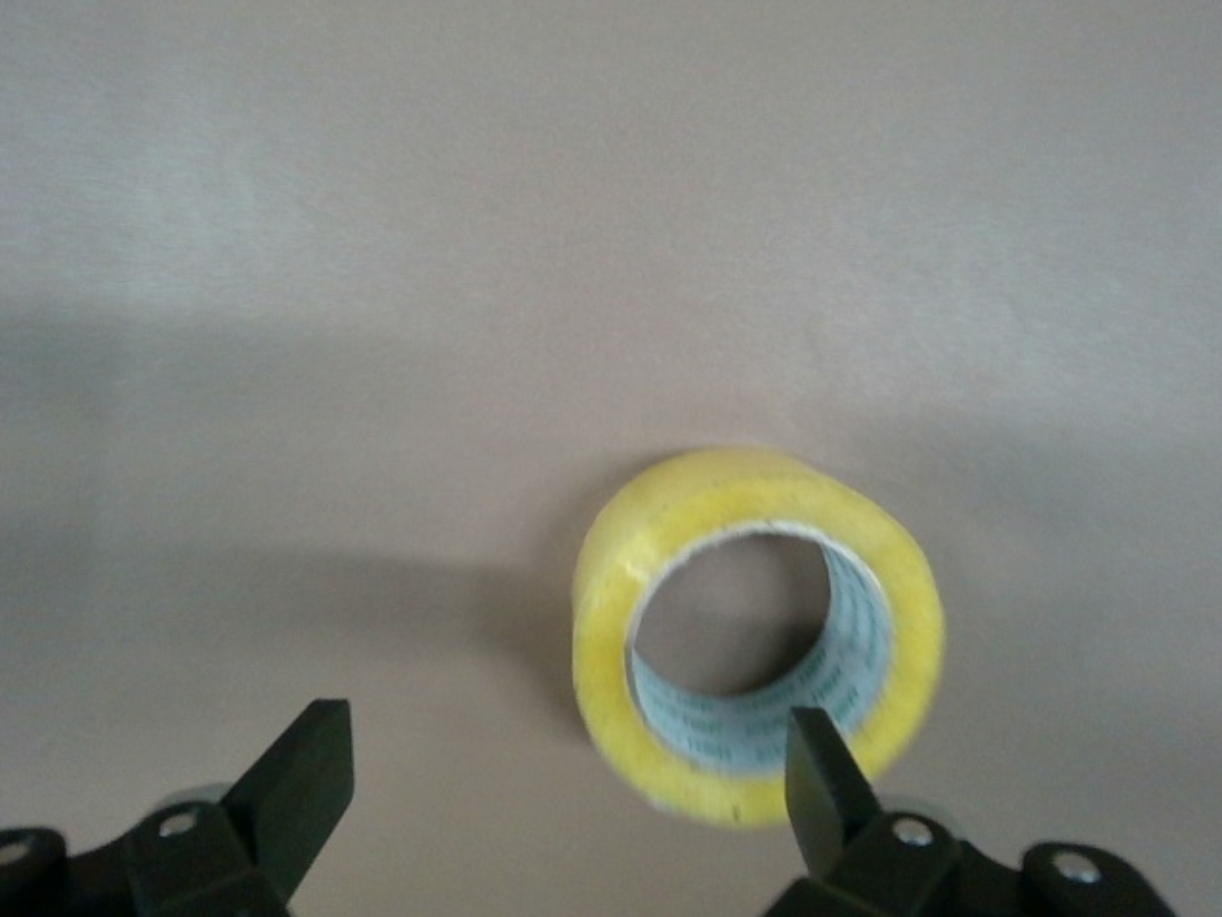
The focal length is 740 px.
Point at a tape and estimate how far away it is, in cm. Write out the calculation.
Location: (701, 755)
Edges: (575, 637), (942, 637)
Size in the image = 942 - 575 = 367 px
Physical size ≈ 11.0 cm
Distance from the camera = focal length * physical size / size in the image = 740 * 11.0 / 367 = 22.2 cm
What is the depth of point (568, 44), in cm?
22.8
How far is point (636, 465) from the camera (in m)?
0.252
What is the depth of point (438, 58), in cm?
22.6
